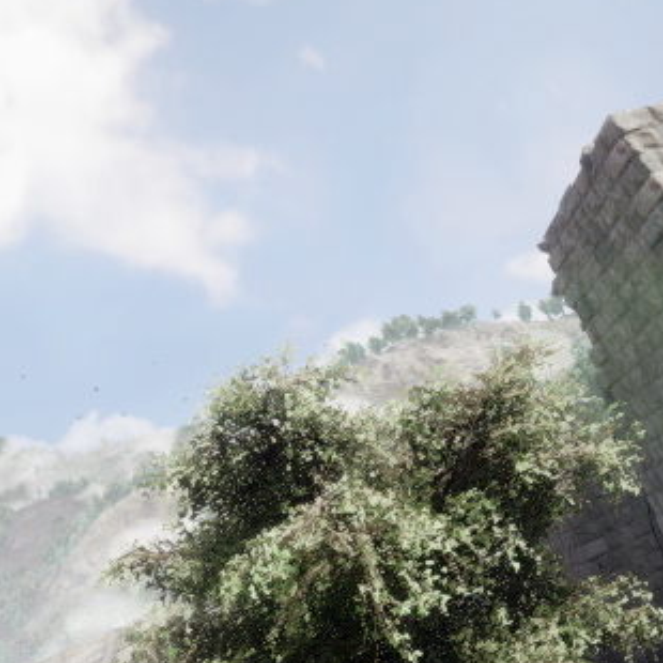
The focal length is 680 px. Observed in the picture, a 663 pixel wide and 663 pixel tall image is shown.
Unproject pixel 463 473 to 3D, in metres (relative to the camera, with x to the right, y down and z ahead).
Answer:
(1.26, 1.27, 6.70)

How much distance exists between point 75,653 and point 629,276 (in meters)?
28.8

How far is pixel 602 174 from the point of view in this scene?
11473 mm

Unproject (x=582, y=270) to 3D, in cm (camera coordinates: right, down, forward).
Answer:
(502, -131, 1332)

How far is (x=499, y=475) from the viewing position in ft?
24.1

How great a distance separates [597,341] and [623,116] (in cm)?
491

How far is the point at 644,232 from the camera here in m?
10.9

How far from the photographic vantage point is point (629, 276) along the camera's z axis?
1189 centimetres

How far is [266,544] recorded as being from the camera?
5.48 m

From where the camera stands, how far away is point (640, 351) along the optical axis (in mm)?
12495

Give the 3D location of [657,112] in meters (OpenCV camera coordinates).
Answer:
(5.48, -3.73, 10.74)

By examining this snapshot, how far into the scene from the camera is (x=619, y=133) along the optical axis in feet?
34.7

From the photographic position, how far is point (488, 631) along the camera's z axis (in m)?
7.26

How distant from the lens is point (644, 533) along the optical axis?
61.7 ft
